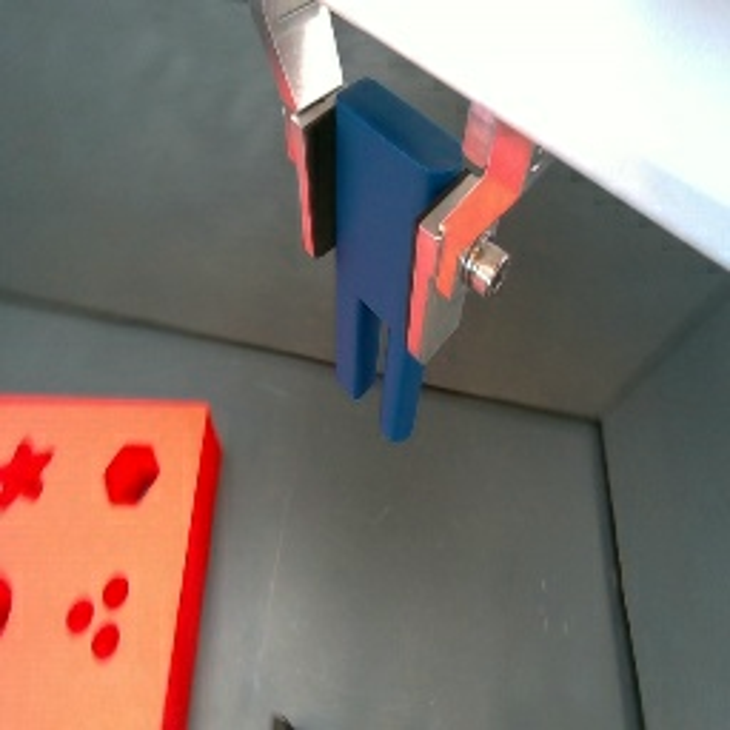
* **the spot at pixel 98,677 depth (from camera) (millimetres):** 240
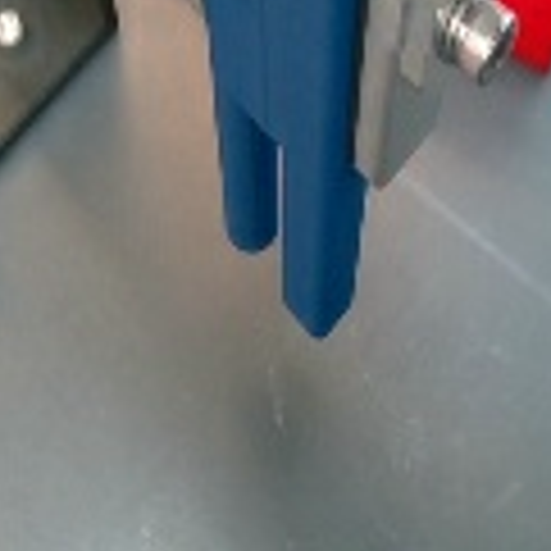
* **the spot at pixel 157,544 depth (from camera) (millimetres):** 200
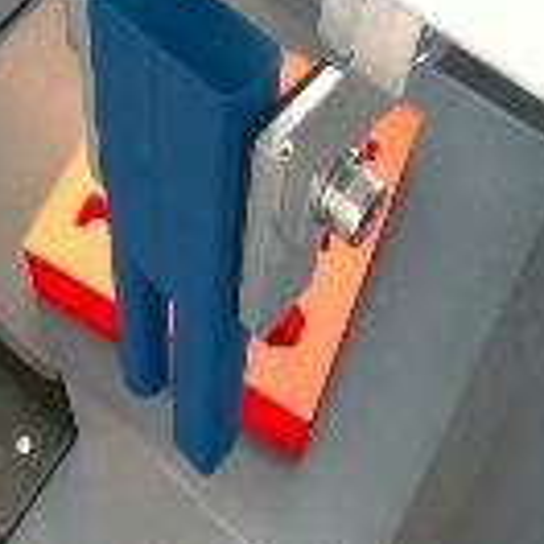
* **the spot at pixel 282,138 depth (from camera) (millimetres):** 108
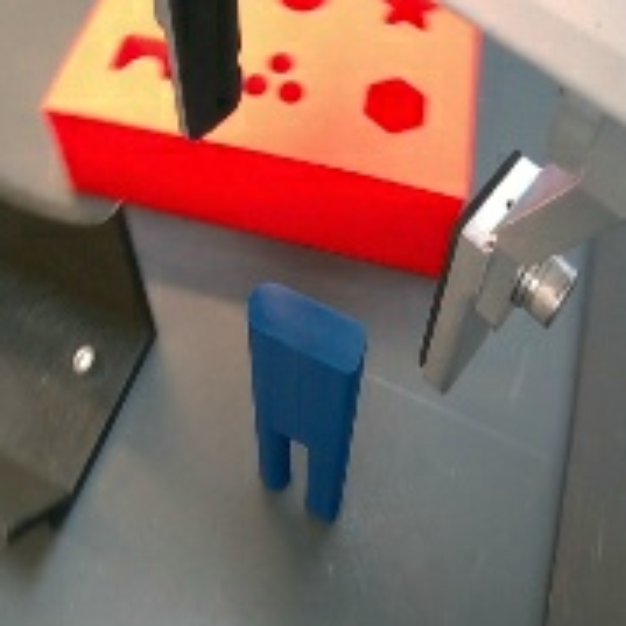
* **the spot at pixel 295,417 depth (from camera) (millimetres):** 197
